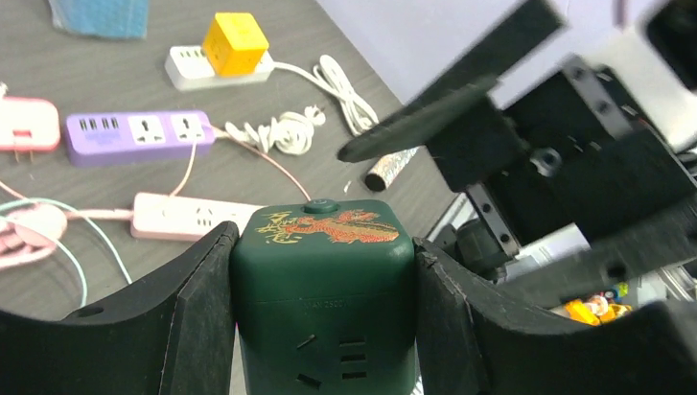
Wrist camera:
What's the z-distance of the point at 420,113 from the camera (m)? Digits only.
Answer:
0.199
What's farther from the viewpoint: the point at 569,122 or the point at 86,345?
Answer:
point at 569,122
From the camera, how far is the point at 655,216 (m)? Digits only.
Answer:
0.177
Does the point at 407,78 fall at a range of less than 2 m from the camera? Answer yes or no.
Answer:
Yes
What's the camera depth reading for the point at 30,153 (m)? Digits only.
Answer:
0.418
How far away does the point at 329,39 sit from the point where this was shot (m)? Digits only.
Answer:
0.819
what's the real distance the point at 30,153 to the point at 86,345
Report lengths in m. Digits only.
Answer:
0.484
